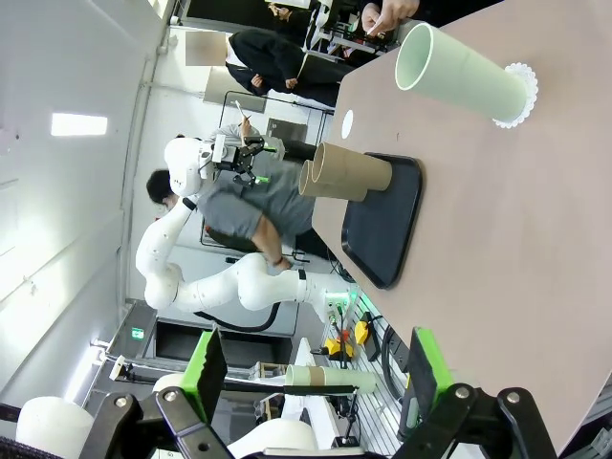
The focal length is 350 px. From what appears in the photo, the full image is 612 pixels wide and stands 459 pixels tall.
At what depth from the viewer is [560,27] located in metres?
0.283

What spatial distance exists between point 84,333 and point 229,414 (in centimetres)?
208.1

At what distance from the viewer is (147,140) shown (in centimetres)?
407.2

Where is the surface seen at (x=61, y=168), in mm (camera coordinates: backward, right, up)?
(-2330, -2050, 597)

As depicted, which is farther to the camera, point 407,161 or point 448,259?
point 407,161

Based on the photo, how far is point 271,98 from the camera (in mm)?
4271

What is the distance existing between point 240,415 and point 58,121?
391.7cm

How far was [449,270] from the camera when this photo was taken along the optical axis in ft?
1.607

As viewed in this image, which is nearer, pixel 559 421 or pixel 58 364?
pixel 559 421

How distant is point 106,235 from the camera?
3481 mm

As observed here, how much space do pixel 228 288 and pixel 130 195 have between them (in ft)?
12.112

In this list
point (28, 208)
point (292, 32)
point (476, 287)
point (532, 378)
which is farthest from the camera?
point (292, 32)

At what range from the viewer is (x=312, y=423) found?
121.4cm

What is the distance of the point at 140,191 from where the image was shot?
4.240 meters

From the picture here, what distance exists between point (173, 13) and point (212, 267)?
3.540 meters

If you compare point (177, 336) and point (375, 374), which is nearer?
point (375, 374)

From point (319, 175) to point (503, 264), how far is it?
1.316 feet

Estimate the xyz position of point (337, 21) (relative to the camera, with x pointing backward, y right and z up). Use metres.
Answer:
(-2.659, 0.256, 1.950)

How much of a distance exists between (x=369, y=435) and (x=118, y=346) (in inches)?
173.52

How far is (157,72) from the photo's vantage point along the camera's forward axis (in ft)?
12.557

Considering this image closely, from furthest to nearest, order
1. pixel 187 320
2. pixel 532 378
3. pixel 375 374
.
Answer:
pixel 187 320 > pixel 375 374 > pixel 532 378

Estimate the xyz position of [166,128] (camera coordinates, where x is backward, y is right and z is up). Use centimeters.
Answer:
(-407.9, -182.8, 144.7)

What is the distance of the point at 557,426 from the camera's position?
0.247m
